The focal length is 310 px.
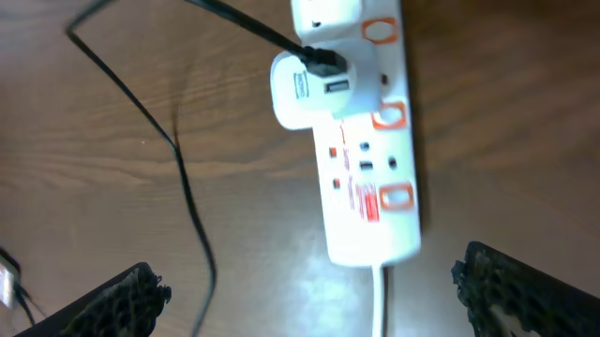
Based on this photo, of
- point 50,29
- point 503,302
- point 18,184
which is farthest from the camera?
point 18,184

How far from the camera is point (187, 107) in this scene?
0.294 metres

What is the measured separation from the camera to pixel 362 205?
8.31 inches

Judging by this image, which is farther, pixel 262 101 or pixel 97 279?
pixel 97 279

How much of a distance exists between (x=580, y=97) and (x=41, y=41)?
53.2cm

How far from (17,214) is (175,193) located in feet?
1.045

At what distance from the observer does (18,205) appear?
1.444ft

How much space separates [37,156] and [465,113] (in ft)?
1.656

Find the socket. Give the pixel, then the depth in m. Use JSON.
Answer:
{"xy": [368, 178], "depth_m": 0.207}

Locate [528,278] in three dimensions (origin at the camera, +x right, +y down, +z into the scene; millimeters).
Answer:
(54, 26, 70)

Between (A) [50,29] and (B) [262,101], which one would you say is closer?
(B) [262,101]

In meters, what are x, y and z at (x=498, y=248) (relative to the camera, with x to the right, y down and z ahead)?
(0.137, 0.056, 0.206)

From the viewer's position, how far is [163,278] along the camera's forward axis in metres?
0.337

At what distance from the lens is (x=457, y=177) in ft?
0.692

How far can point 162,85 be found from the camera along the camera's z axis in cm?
30.3

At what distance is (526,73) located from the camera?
0.620ft

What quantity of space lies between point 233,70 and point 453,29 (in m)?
0.174

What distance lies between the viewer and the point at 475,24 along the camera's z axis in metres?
0.195

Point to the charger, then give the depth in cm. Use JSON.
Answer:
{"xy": [314, 57], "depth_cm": 14.4}
